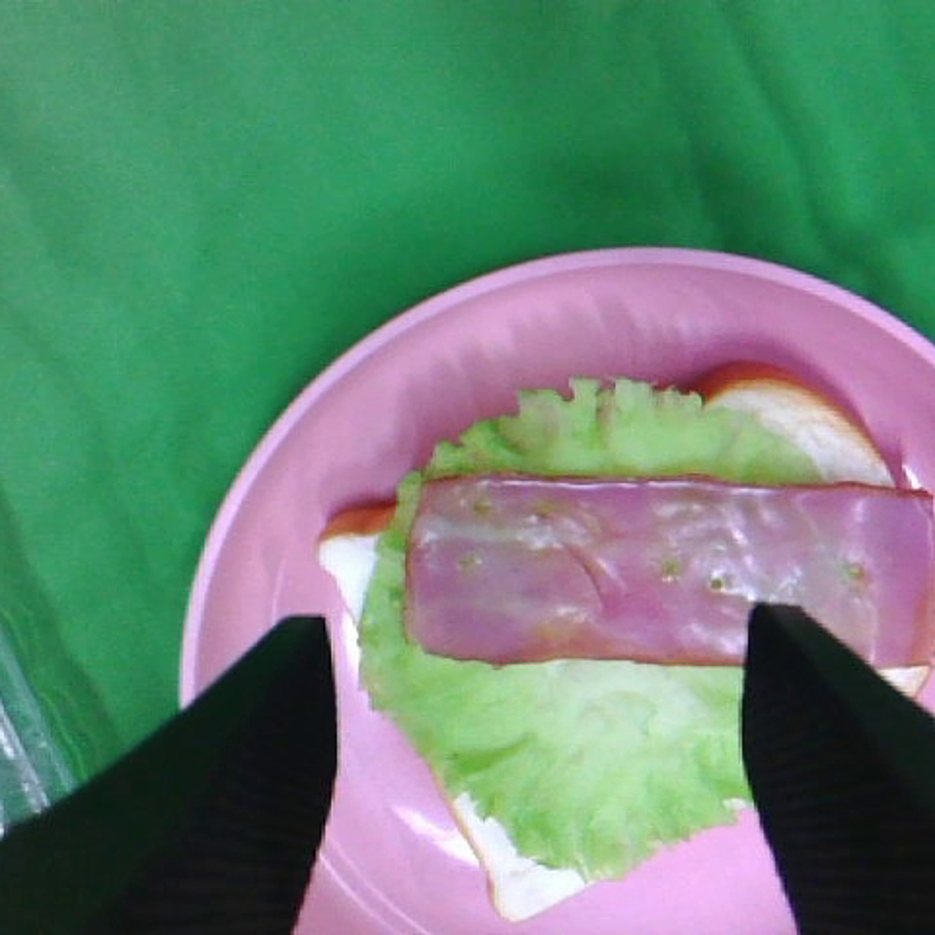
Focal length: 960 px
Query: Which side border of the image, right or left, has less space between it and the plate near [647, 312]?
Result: right
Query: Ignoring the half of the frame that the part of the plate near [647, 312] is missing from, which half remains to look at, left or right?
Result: right
